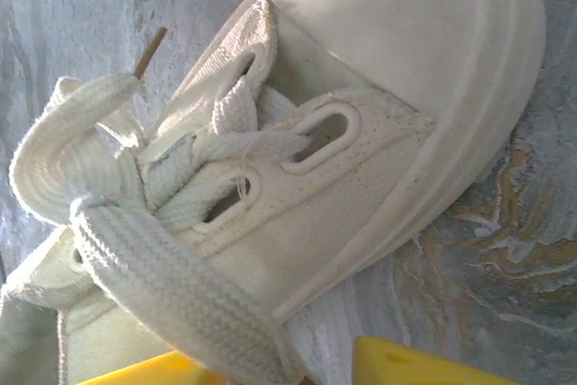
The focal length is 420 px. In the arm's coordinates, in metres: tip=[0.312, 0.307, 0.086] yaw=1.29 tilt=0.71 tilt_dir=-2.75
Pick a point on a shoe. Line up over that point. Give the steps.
Shoe: at (366, 81)
Where the gripper would land: (288, 359)
Offset right in the picture ≈ 0.016 m
Offset up in the picture ≈ 0.066 m
Picture right, in the arm's axes = (cos(yaw), sin(yaw)) = (cos(1.29), sin(1.29)) = (0.277, 0.961)
Picture up, in the arm's axes = (-sin(yaw), cos(yaw)) = (-0.961, 0.277)
Move = offset right × picture right + offset up × picture up = 0.016 × (0.277, 0.961) + 0.066 × (-0.961, 0.277) = (-0.059, 0.034) m
Target = tip + move = (0.312, 0.307) + (-0.059, 0.034) = (0.253, 0.341) m
Distance to move = √((-0.059)² + 0.034²) = 0.068 m
Lined up to begin with (within 0.02 m)? 0.068 ≥ 0.02, so no
